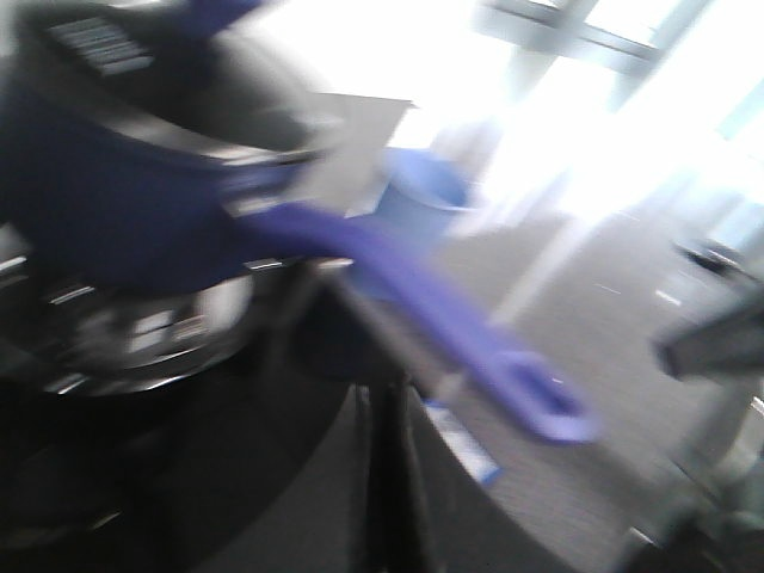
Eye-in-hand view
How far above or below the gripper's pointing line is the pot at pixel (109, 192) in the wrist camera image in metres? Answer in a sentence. The pot at pixel (109, 192) is 0.012 meters up.
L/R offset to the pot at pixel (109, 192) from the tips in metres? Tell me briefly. Roughly 0.113 meters left.
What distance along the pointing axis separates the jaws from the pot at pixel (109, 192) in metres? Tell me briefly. Something like 0.149 meters.
